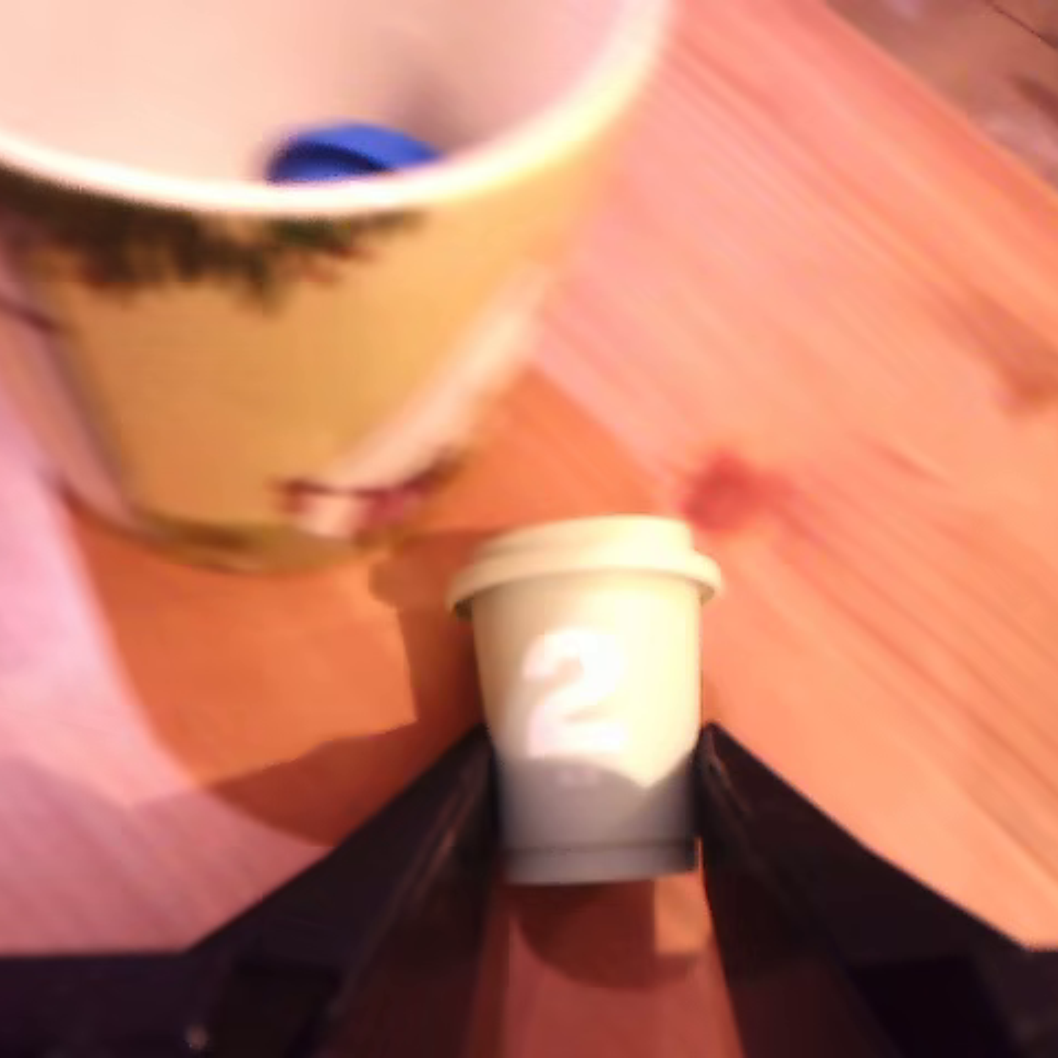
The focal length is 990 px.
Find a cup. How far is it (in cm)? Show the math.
Position in the image: (580, 607)
Edges: (578, 521), (606, 879)
Apparent size = √((606 - 578)² + (879 - 521)²) = 359 px
Physical size ≈ 4.1 cm
Distance from the camera = focal length × physical size / apparent size = 990 × 4.1 / 359 = 11.3 cm
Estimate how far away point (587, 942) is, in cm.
13.0
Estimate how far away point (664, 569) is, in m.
0.117
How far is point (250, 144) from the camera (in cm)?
15.4
